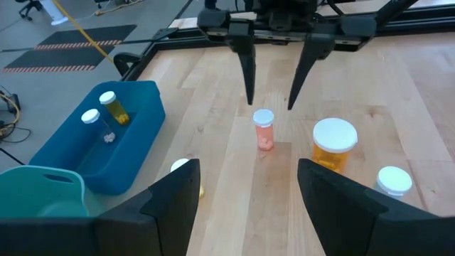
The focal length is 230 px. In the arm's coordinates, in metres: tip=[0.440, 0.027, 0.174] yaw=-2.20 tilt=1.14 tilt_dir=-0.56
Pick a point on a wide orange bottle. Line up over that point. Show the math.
Wide orange bottle: at (334, 143)
Spot straight below the gripper: below the image
Gap right in the image ≈ 0.084 m
Gap up in the image ≈ 0.098 m
Image right, in the arm's axes = (cos(yaw), sin(yaw)) = (cos(-2.20), sin(-2.20)) = (-0.589, -0.808)
Image up, in the arm's axes = (-sin(yaw), cos(yaw)) = (0.808, -0.589)
Move = gap right · image right + gap up · image up = 0.084 · (-0.589, -0.808) + 0.098 · (0.808, -0.589) = (0.030, -0.126) m
Target = tip + move = (0.440, 0.027) + (0.030, -0.126) = (0.470, -0.099) m
Distance to move = √(0.030² + (-0.126)²) = 0.130 m
Lined up before the move (within 0.02 m)? 0.130 ≥ 0.02, so no
